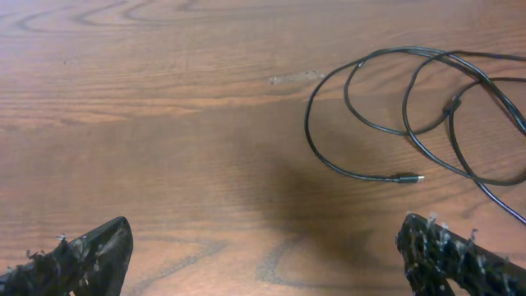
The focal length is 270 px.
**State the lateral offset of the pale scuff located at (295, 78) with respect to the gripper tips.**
Right 4.9 centimetres.

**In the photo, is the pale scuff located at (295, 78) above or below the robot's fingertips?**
Above.

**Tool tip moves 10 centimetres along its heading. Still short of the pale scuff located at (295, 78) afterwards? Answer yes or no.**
Yes.

